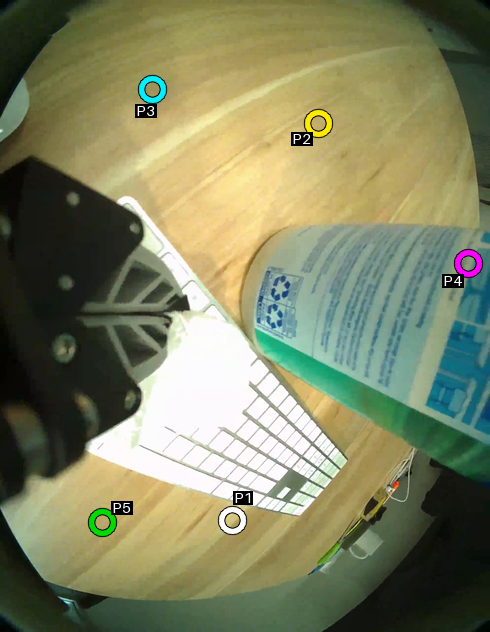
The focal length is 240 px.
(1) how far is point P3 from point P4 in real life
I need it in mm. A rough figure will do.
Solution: Approximately 155 millimeters.
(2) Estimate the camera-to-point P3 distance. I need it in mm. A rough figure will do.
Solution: 97 millimeters.
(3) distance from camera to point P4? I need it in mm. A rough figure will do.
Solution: The camera is 68 millimeters from point P4.
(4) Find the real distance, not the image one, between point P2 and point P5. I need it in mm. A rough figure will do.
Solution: That's roughly 334 millimeters.
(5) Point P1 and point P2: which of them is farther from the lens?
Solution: That's point P1.
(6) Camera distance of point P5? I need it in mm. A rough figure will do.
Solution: It's roughly 140 millimeters from the lens.
